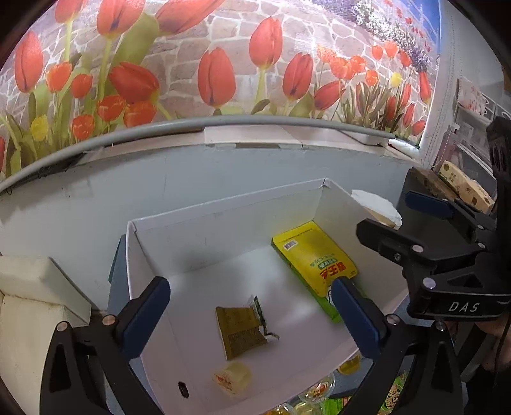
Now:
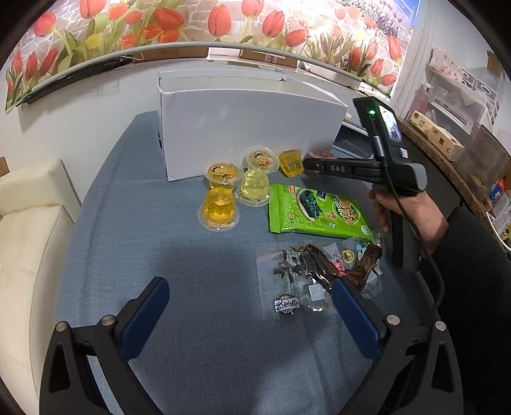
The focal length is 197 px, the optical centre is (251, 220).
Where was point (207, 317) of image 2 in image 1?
out of view
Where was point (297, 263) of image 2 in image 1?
out of view
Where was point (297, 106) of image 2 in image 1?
hidden
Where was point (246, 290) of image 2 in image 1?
out of view
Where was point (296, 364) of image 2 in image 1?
out of view
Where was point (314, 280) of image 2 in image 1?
out of view
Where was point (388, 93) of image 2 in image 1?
[417, 144]
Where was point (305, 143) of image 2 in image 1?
hidden
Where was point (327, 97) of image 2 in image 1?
hidden
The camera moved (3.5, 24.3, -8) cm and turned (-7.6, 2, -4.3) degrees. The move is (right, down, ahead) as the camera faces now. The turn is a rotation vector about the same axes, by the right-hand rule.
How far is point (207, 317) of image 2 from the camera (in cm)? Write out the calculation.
Same point in image 1: out of view, so can't triangulate
Depth ≈ 14.7 cm
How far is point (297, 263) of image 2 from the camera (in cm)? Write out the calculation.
Same point in image 1: out of view, so can't triangulate
Depth ≈ 17.8 cm
